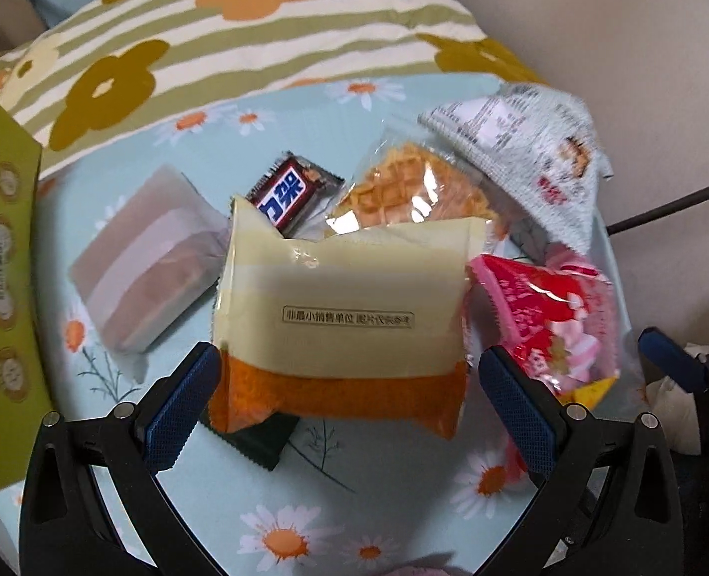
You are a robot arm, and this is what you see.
**Question:** Need to know how much deeper the chocolate bar @ x=292, y=194 is than the pale layered cake packet @ x=148, y=263. I need it in cm. Return JSON.
**Answer:** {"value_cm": 3.4}

**Question:** For this image, determine the depth of the dark green packet @ x=257, y=440. I need it in cm. Return JSON.
**Answer:** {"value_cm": 13.8}

**Question:** What depth would a depth sensor at the camera report for the striped flower pillow @ x=252, y=30 in cm? Return JSON.
**Answer:** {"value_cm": 39.7}

**Question:** What is the depth value of the grey-white packet @ x=526, y=154 in cm? Return JSON.
**Answer:** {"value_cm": 13.0}

**Question:** Quick one: depth of the spot at pixel x=509, y=109 in cm? Return JSON.
**Answer:** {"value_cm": 12.8}

